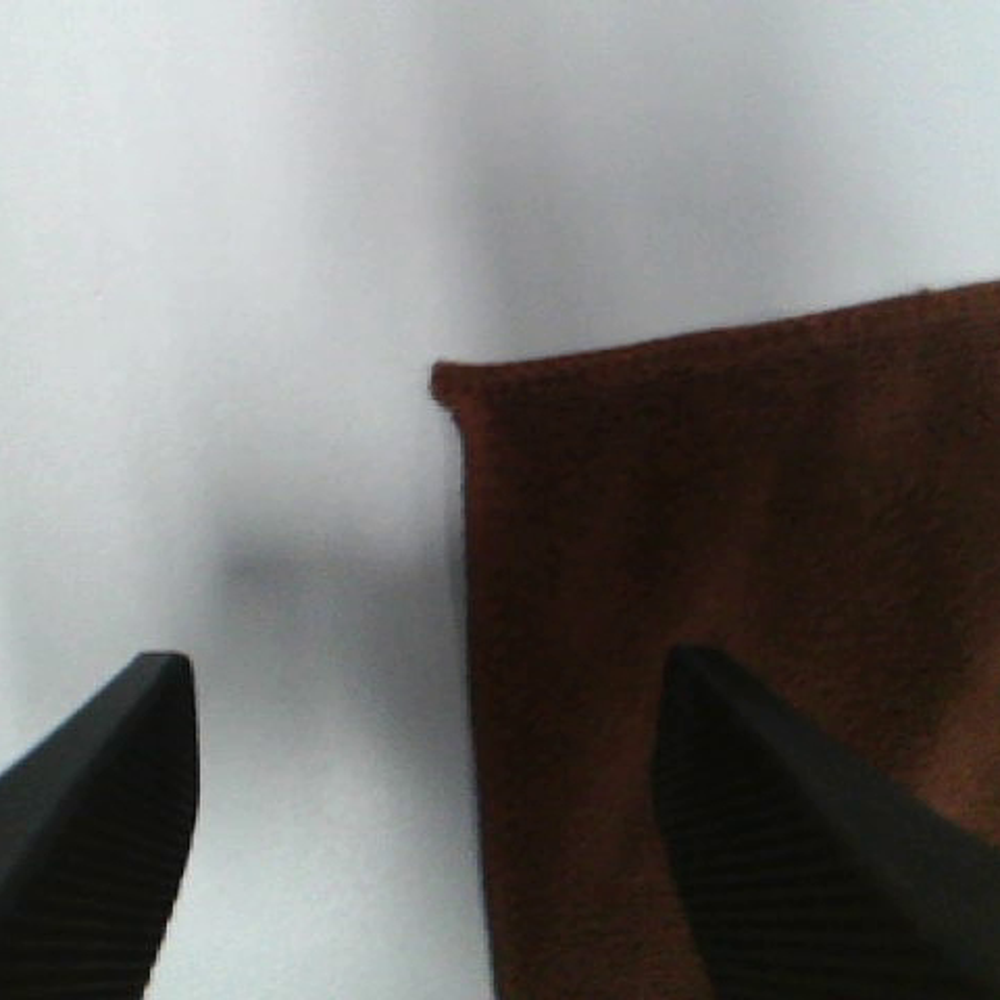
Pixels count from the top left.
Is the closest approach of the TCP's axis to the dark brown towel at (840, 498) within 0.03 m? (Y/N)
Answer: N.
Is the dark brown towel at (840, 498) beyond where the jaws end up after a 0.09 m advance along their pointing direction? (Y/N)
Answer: N.
